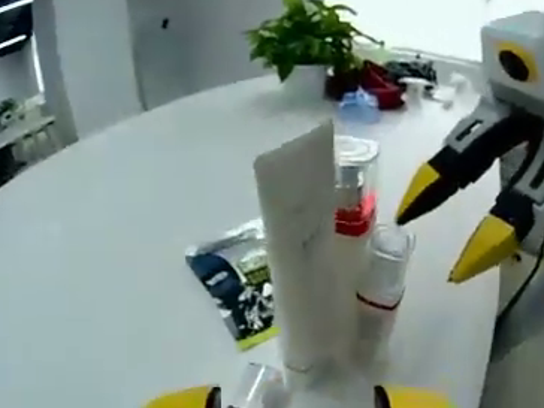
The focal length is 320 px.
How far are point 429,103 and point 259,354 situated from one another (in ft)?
3.520

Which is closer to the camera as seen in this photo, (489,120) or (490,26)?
(490,26)

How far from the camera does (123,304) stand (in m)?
0.301

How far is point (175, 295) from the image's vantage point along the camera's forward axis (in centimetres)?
30.8

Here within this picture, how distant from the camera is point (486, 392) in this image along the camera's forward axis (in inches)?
7.37

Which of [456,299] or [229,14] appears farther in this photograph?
[229,14]

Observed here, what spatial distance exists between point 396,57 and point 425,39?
2.406ft

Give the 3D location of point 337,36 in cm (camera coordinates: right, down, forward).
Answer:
(18.5, -51.3, 85.2)

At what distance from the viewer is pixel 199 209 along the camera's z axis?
0.448 metres

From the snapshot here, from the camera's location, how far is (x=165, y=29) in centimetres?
268.9

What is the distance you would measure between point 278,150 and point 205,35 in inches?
116.83

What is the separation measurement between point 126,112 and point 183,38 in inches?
34.74

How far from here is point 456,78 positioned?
135.7cm

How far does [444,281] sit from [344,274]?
184 millimetres

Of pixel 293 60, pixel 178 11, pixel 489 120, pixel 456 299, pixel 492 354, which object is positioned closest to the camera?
pixel 489 120

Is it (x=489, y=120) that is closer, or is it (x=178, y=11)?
(x=489, y=120)

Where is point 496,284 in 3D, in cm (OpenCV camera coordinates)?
(24.8, 8.0, 27.7)

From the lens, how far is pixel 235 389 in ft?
0.705

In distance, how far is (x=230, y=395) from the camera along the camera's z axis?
0.690 feet

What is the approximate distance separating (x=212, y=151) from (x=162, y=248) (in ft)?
1.023

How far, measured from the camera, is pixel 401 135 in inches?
27.08

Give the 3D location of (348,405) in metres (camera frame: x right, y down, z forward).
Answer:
(0.057, 0.147, 0.195)

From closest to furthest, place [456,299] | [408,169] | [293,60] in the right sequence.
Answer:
[456,299] < [408,169] < [293,60]
